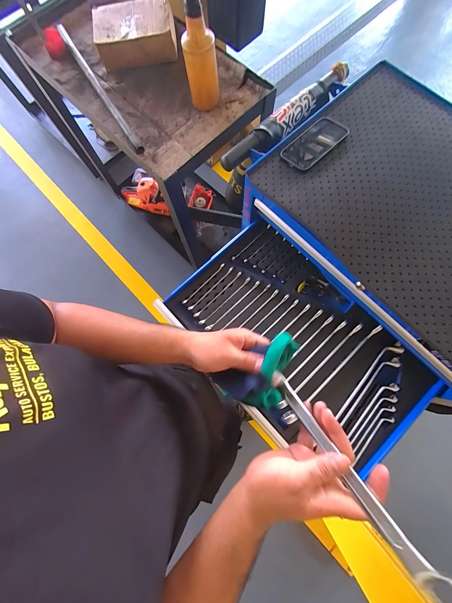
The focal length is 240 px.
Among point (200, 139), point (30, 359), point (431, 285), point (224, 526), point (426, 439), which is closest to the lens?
point (30, 359)

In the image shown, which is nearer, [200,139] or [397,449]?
[200,139]

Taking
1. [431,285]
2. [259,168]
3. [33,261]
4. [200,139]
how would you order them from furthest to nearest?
1. [33,261]
2. [200,139]
3. [259,168]
4. [431,285]

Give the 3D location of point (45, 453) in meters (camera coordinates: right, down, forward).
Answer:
(-0.135, 0.113, 0.183)

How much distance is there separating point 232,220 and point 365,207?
1.05m

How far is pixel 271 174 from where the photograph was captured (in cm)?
52.0

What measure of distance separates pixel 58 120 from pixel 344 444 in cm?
167.7

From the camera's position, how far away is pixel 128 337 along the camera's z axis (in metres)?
0.36

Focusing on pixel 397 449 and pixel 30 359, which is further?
pixel 397 449

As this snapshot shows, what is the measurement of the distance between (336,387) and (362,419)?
8.8cm

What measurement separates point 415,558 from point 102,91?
46.30 inches

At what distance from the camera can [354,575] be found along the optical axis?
109.7cm

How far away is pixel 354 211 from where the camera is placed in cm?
47.9

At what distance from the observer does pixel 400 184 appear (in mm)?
497

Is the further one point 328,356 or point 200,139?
point 200,139

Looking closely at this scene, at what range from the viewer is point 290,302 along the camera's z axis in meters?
0.61

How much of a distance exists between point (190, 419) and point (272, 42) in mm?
2742

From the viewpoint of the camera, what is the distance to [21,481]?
0.16 m

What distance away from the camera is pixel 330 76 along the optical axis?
0.63 metres

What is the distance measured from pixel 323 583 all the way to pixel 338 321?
4.661ft

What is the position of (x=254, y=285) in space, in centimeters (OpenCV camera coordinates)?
(7.4, -4.0, 62.9)

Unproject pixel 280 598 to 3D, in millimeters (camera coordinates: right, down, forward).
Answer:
(274, 1480, 1221)

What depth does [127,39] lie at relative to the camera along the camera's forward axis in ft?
2.49
